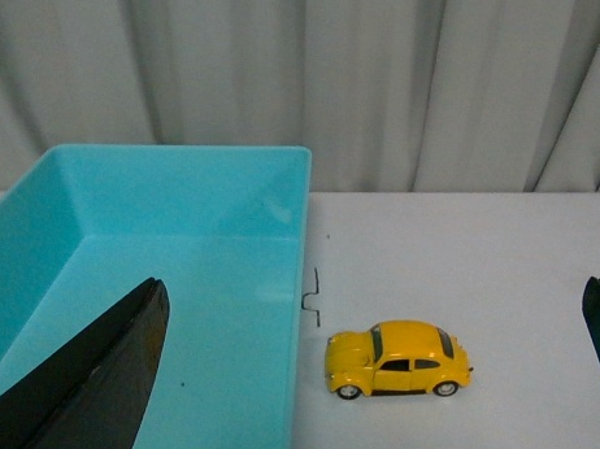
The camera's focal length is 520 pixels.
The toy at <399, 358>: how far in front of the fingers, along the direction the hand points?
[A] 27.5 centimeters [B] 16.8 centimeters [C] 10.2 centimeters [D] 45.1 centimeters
B
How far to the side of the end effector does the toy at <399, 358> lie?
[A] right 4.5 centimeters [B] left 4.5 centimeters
A
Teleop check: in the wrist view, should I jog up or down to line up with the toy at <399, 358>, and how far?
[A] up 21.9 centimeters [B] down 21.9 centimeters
B
